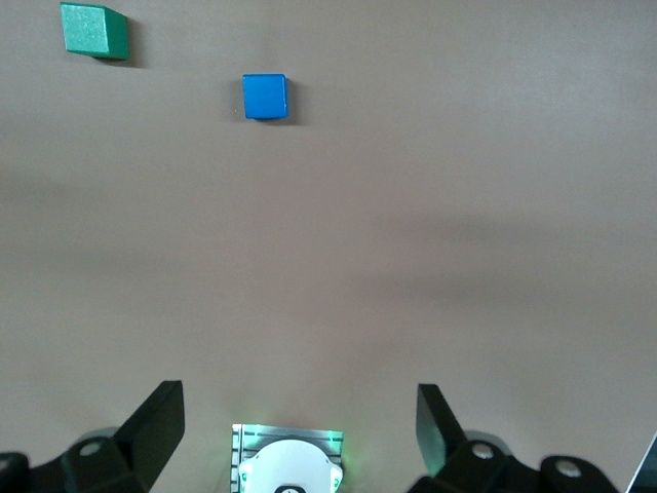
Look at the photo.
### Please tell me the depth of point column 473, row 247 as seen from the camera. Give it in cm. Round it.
Roughly 59 cm.

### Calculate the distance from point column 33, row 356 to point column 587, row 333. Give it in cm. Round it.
I get 90 cm.

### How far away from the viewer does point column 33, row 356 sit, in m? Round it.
0.63 m or so.

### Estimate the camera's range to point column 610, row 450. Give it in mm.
Somewhere near 723 mm.

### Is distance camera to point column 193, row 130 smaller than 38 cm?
no

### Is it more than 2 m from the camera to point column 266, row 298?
no

